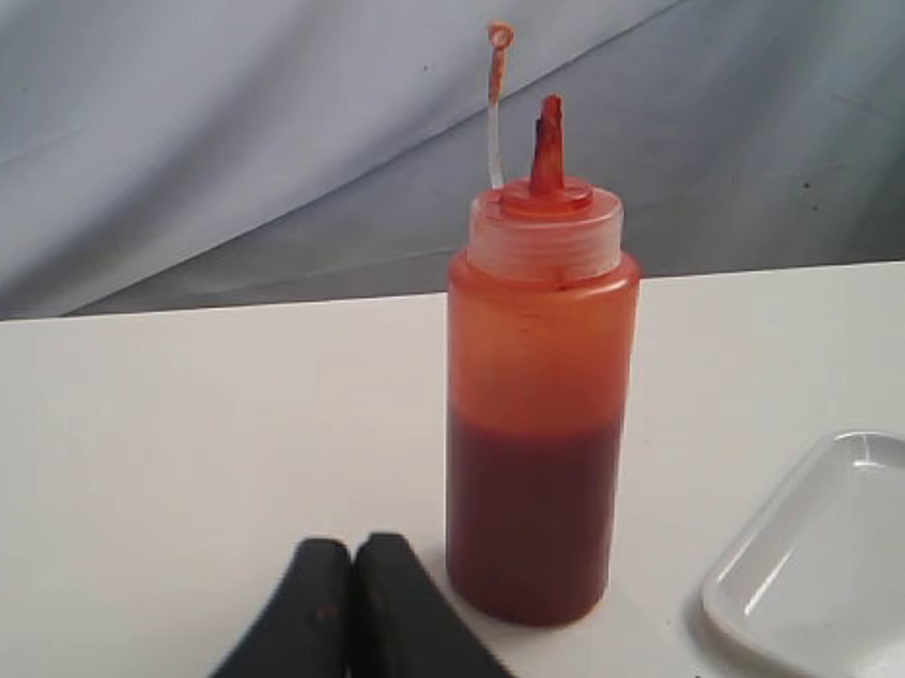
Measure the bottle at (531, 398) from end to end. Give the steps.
Physical size ≈ 20.3 cm
Opposite edges: (509, 620), (561, 104)
Size in pixels = √((561 - 509)² + (620 - 104)²) = 519 px
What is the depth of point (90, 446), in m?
0.541
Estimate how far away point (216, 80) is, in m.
1.126
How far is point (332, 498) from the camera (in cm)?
48.3
